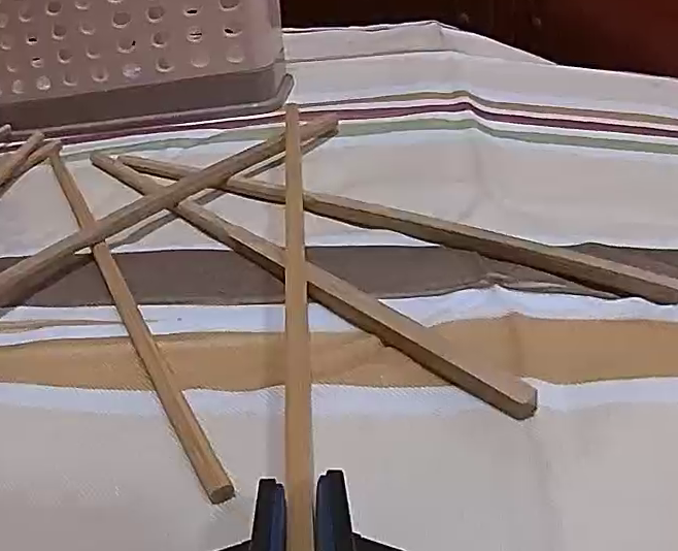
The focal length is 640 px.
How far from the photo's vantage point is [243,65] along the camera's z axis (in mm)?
316

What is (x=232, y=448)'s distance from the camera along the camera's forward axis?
0.466 ft

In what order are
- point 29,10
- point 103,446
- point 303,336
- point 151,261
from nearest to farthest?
point 103,446
point 303,336
point 151,261
point 29,10

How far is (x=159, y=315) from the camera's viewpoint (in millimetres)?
187

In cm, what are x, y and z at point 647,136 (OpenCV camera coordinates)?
(15.4, -7.2, 28.5)

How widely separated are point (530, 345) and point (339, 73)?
25.5 centimetres

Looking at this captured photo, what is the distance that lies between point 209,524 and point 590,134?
0.25m

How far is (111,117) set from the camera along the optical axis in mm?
331

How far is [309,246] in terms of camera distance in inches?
8.32

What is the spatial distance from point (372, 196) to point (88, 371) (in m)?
0.12

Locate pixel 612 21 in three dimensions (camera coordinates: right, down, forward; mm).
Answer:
(279, -264, 566)

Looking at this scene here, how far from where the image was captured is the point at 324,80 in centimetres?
35.9

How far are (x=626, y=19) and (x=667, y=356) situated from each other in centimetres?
53.2

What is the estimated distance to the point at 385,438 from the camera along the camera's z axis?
0.14 meters

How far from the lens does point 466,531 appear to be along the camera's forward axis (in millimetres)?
120

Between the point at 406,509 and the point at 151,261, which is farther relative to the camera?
the point at 151,261

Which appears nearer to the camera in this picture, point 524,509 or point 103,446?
point 524,509

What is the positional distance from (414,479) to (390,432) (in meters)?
0.01

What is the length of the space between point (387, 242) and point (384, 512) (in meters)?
0.10

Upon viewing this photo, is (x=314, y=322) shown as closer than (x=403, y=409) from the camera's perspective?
No

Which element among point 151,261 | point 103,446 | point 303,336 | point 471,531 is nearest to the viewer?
point 471,531

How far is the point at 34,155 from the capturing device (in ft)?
1.02

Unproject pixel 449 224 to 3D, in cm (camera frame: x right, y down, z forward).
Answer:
(3.7, -1.7, 20.8)
